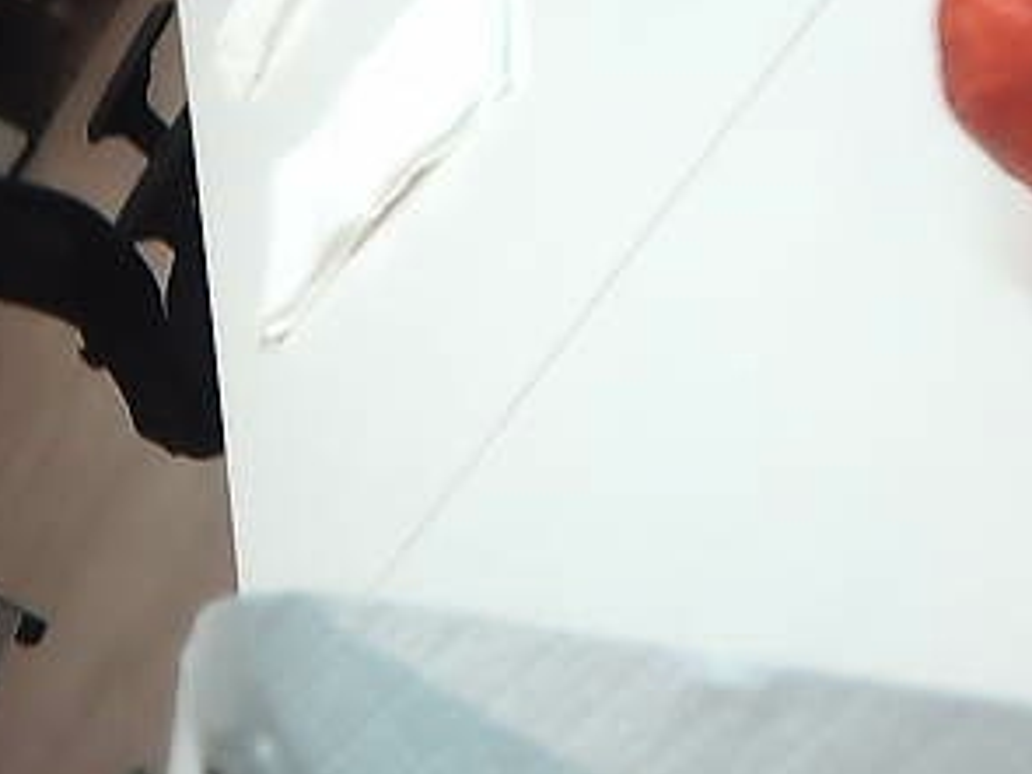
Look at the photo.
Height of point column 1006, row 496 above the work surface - 0.00 m.
